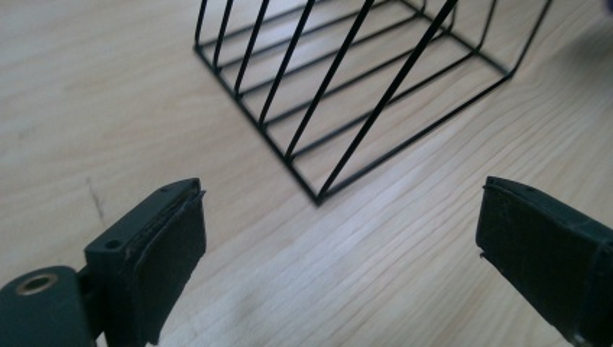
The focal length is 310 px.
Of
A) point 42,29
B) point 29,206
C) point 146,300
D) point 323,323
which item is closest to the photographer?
point 146,300

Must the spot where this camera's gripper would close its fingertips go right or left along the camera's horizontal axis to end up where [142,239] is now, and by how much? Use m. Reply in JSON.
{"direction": "left", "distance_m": 0.043}

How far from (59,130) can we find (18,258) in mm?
81

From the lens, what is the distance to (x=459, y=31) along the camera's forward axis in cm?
27.0

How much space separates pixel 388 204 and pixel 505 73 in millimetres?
158

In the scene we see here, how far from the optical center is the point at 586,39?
27.2cm

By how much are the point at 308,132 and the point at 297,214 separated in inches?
2.31

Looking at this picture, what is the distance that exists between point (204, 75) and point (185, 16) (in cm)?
7.5

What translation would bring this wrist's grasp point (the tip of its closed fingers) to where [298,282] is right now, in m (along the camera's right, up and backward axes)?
(-0.014, -0.047, -0.044)

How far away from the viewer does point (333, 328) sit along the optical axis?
0.482 ft

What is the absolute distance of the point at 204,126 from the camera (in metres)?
0.204

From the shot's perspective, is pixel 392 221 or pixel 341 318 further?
pixel 392 221

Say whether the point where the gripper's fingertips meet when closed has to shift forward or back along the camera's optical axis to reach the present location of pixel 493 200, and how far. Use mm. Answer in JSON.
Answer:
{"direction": "back", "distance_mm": 39}

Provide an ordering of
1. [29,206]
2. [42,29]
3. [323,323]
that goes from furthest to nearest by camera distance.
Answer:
[42,29], [29,206], [323,323]

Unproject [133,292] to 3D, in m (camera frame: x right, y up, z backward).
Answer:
(-0.034, -0.023, -0.061)

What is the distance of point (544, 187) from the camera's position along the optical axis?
0.630 feet

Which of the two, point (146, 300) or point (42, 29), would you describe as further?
point (42, 29)

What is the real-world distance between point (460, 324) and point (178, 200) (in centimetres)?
14.4

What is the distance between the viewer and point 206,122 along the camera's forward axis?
20.6 cm

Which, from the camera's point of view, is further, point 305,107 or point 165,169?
point 305,107

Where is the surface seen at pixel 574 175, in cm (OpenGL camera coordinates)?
(17.0, -0.1, -19.8)

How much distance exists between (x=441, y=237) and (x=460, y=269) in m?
0.018

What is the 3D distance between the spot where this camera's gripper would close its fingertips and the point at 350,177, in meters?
0.078

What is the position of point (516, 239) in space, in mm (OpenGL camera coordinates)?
(46, -14, -68)

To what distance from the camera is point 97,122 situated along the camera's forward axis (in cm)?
20.1

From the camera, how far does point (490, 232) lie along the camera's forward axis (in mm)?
76

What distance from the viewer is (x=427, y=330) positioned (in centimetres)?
14.8
